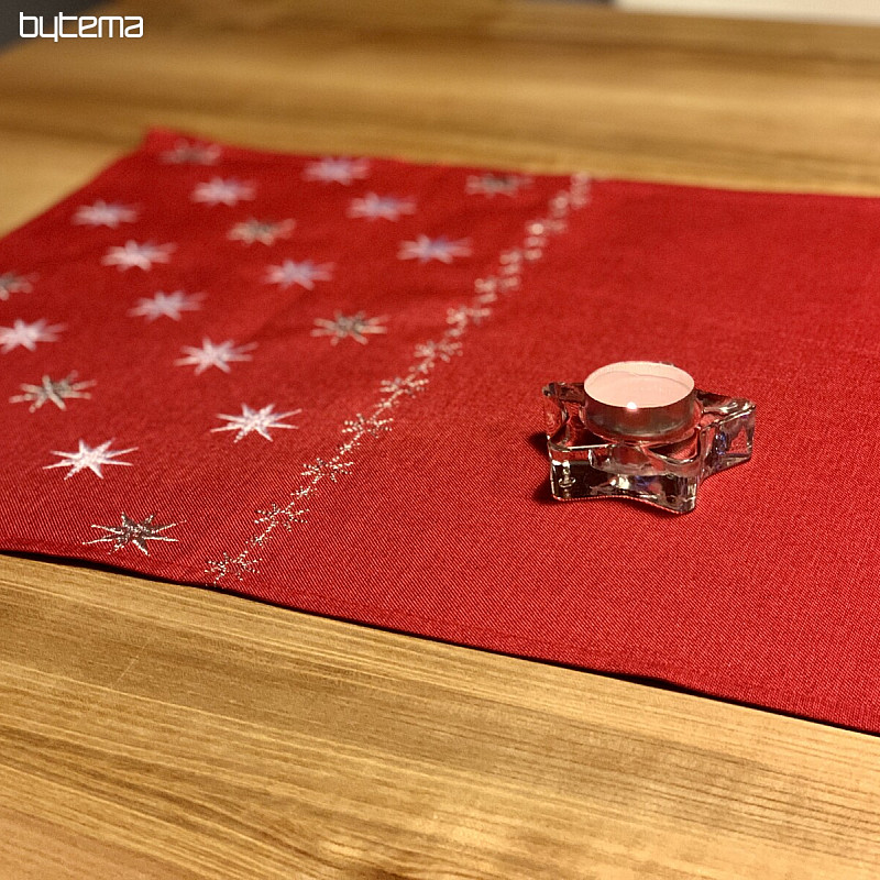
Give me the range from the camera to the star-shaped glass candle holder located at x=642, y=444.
Roughly 64.2 centimeters.
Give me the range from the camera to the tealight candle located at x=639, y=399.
Roughly 64.9 centimeters.
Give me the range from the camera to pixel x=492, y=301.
Roughly 81.4 centimeters.
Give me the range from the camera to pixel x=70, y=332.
Roughly 82.2 centimeters.
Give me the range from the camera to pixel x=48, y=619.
Roughly 64.9 centimeters.
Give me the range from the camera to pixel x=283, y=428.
Roughly 72.8 centimeters.
